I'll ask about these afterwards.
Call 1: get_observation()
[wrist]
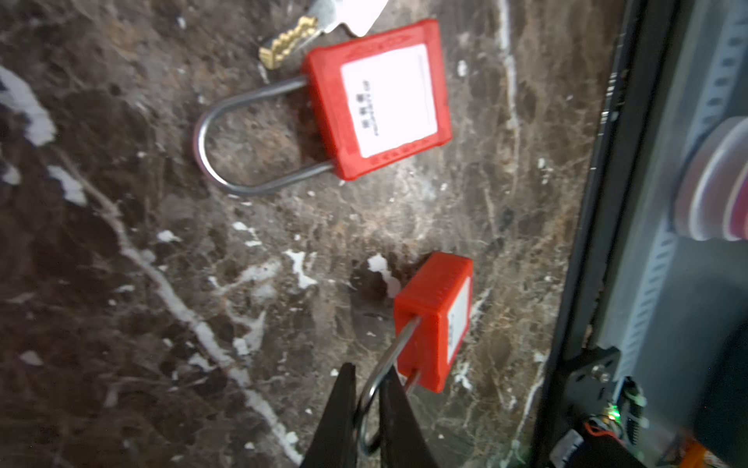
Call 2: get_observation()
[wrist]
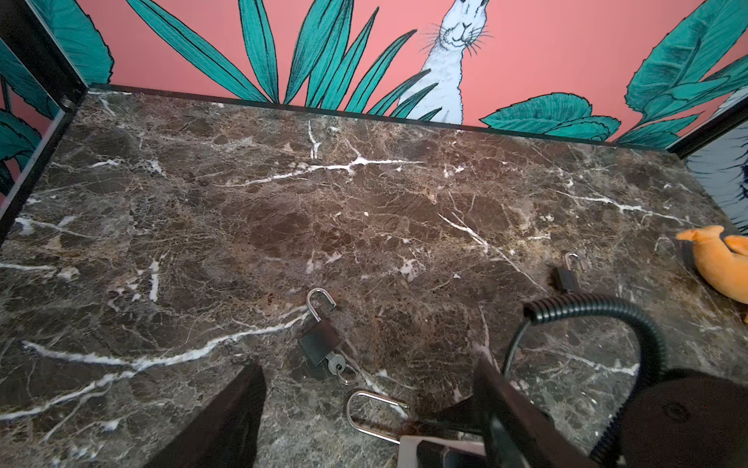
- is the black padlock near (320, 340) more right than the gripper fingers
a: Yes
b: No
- b
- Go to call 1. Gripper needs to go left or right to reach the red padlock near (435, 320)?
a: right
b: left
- a
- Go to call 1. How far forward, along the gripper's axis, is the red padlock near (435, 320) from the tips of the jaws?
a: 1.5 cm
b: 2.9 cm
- a
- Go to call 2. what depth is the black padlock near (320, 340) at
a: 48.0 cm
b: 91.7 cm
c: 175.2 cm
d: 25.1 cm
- d
